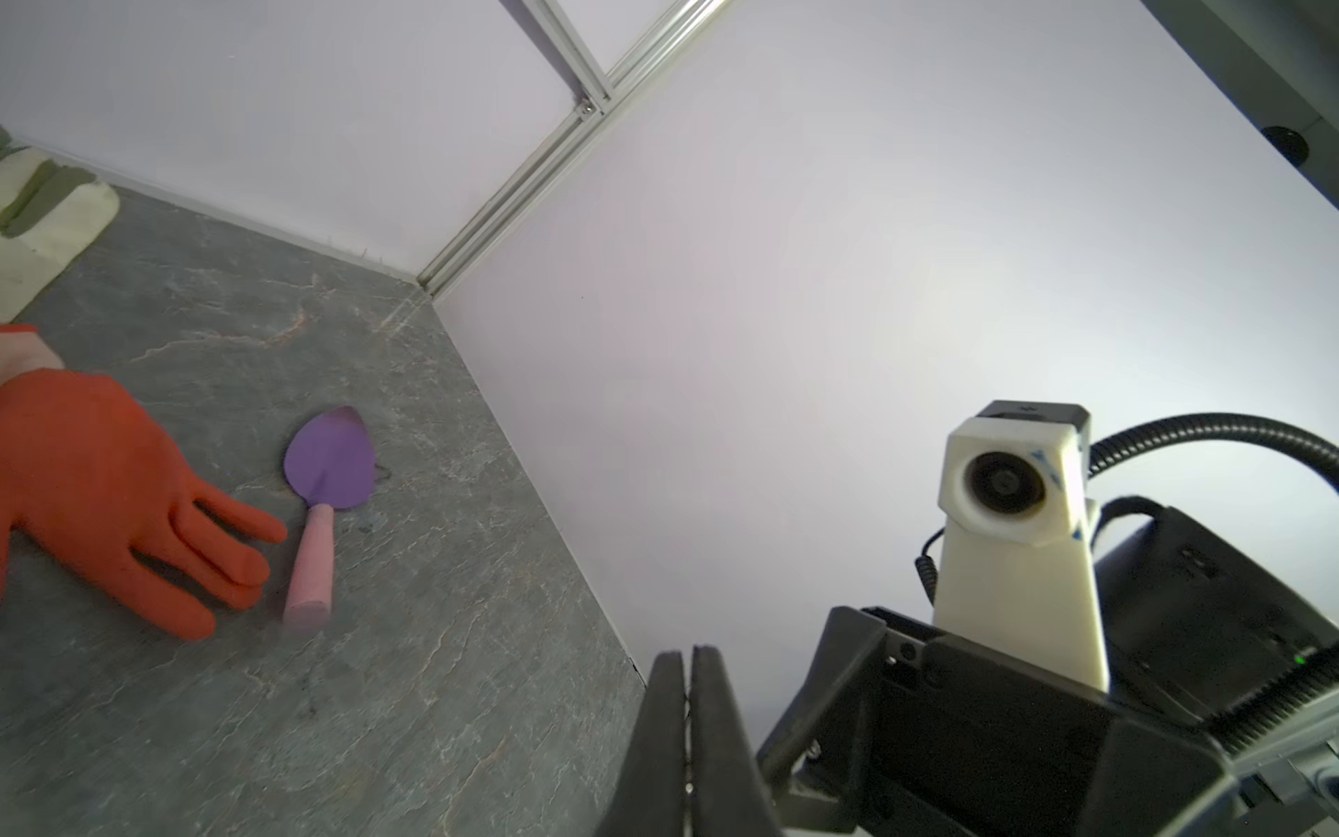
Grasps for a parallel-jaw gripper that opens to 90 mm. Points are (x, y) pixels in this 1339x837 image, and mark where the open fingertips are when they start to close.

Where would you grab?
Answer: [[258, 626], [317, 628]]

